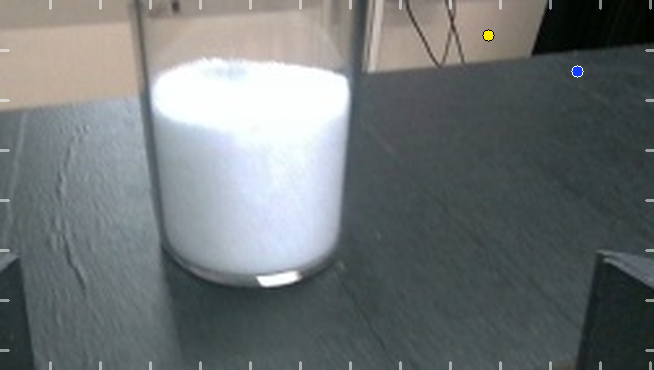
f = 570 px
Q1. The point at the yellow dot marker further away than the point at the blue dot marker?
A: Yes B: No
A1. A

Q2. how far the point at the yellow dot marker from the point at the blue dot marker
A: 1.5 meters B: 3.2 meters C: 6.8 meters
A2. A

